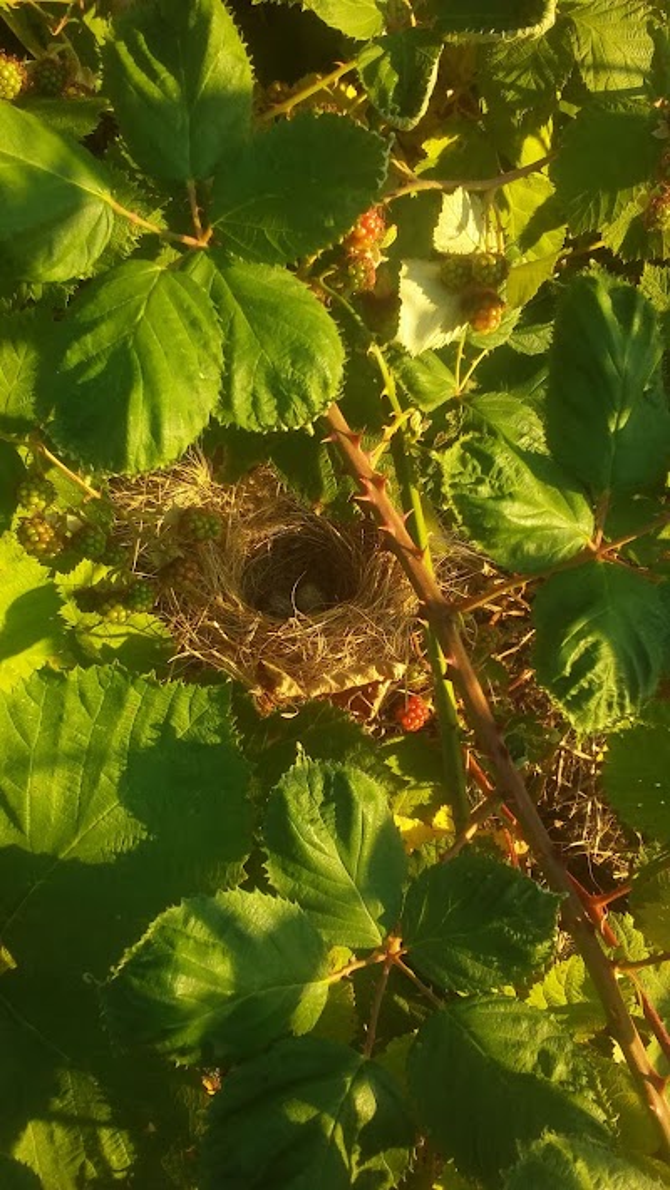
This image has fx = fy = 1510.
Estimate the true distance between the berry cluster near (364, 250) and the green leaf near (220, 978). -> about 0.273 m
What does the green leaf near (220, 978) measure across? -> about 0.051 m
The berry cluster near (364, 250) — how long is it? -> about 0.033 m
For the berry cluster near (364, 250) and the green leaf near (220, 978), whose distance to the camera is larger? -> the berry cluster
